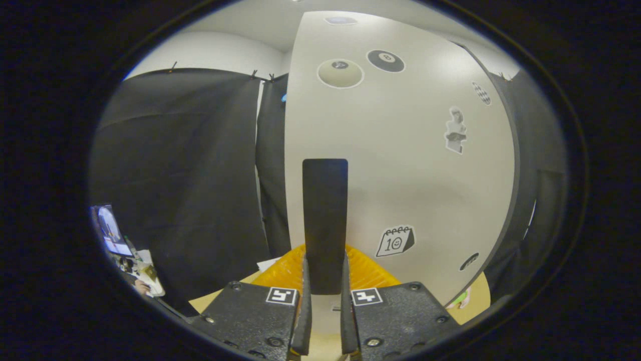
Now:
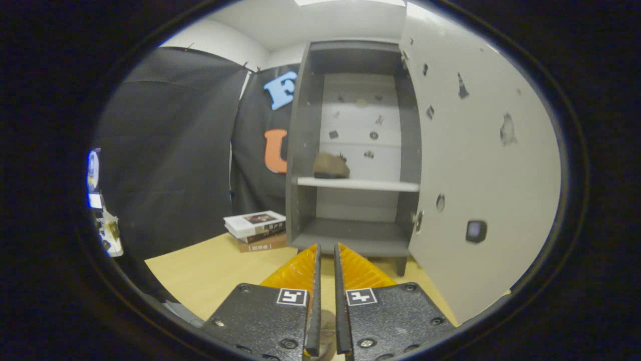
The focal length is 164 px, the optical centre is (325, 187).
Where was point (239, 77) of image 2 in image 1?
[250, 90]
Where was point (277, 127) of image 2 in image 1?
hidden
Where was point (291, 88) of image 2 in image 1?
hidden
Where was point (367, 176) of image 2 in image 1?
hidden
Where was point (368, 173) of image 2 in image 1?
hidden
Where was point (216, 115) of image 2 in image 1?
[232, 138]
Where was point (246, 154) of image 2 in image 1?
[275, 182]
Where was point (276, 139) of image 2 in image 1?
hidden
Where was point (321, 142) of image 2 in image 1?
hidden
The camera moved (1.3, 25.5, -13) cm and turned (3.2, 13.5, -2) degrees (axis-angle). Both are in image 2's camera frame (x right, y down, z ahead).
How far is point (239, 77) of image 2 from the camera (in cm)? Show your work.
In image 1: (250, 90)
Lens distortion: too large to triangulate
Depth by eye ≈ 91.4 cm
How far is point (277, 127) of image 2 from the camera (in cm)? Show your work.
In image 1: hidden, so can't triangulate
Depth by eye ≈ 95.7 cm
